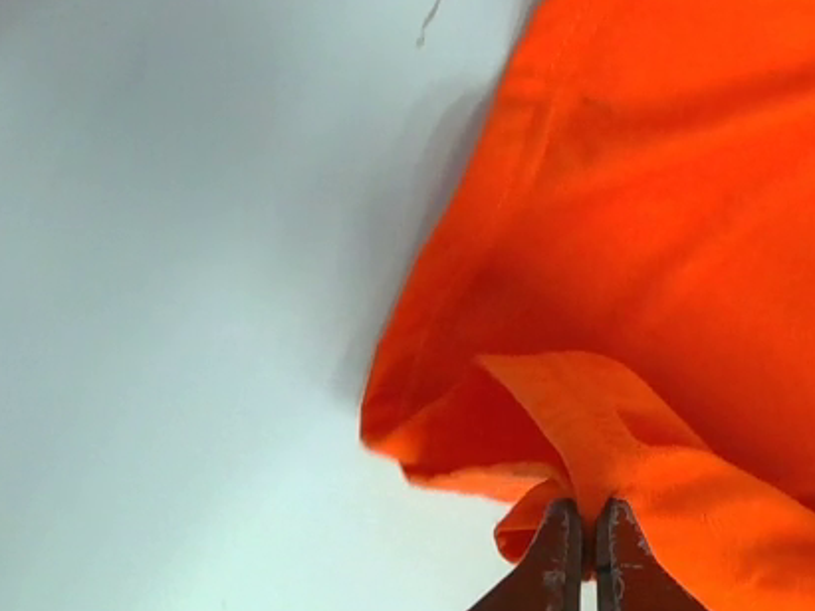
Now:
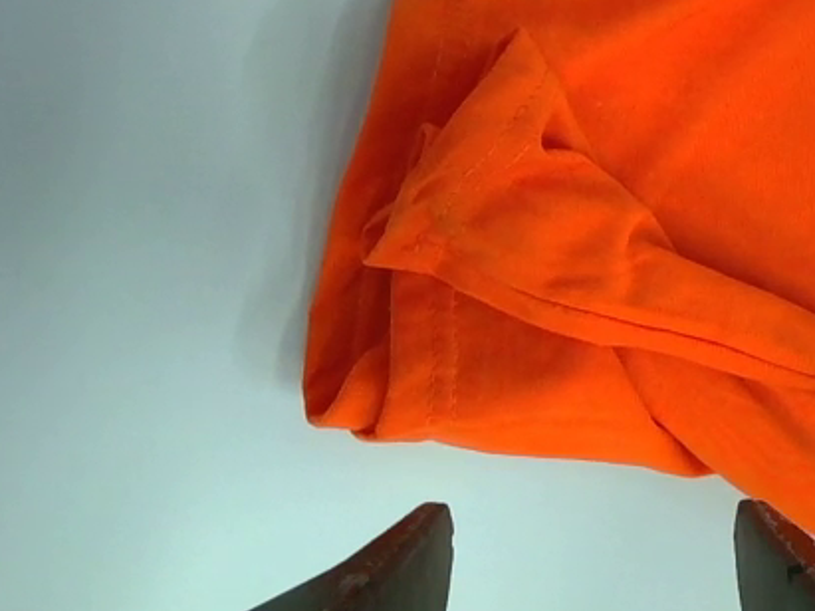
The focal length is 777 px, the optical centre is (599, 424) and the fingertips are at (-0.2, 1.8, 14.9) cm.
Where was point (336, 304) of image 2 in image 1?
[398, 344]
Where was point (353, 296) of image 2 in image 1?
[414, 339]
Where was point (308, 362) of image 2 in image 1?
[368, 388]
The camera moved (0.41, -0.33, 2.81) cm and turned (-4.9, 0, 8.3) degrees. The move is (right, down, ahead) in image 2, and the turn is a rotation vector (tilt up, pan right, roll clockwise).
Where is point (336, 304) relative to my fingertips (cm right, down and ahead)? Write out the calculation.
Same point in image 1: (398, 344)
Lens distortion: small
With the camera's turn undone = (398, 344) rotated by (4.9, 0, -8.3) degrees = (381, 307)
Parallax in x = 381 - 336 = 45 px
Pixels from centre = 381 - 599 = -218 px
Depth = (focal length * move right - pixels from centre * move ahead) / parallax = (777 * 0.41 - (-218) * 2.81) / 45 = (318.57 - (-612.58)) / 45 = 931.15 / 45 = 20.7 cm
Right of the camera = (x - centre x) * depth / focal length = (336 - 599) * 20.7 / 777 = -7.0 cm
Down from the camera = (y - centre y) * depth / focal length = (304 - 424) * 20.7 / 777 = -3.2 cm
Offset = (right, down, depth) - fingertips = (-7.0, -3.2, 20.7) - (-0.2, 1.8, 14.9) = (-6.8, -5.0, 5.8) cm
Between the fingers? no
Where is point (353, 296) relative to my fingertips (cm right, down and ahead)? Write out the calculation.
Same point in image 1: (414, 339)
Lens distortion: small
With the camera's turn undone = (414, 339) rotated by (4.9, 0, -8.3) degrees = (397, 299)
Parallax in x = 397 - 353 = 44 px
Pixels from centre = 397 - 599 = -202 px
Depth = (focal length * move right - pixels from centre * move ahead) / parallax = (777 * 0.41 - (-202) * 2.81) / 44 = (318.57 - (-567.62)) / 44 = 886.19 / 44 = 20.1 cm
Right of the camera = (x - centre x) * depth / focal length = (353 - 599) * 20.1 / 777 = -6.4 cm
Down from the camera = (y - centre y) * depth / focal length = (296 - 424) * 20.1 / 777 = -3.3 cm
Offset = (right, down, depth) - fingertips = (-6.4, -3.3, 20.1) - (-0.2, 1.8, 14.9) = (-6.2, -5.1, 5.2) cm
Between the fingers? no
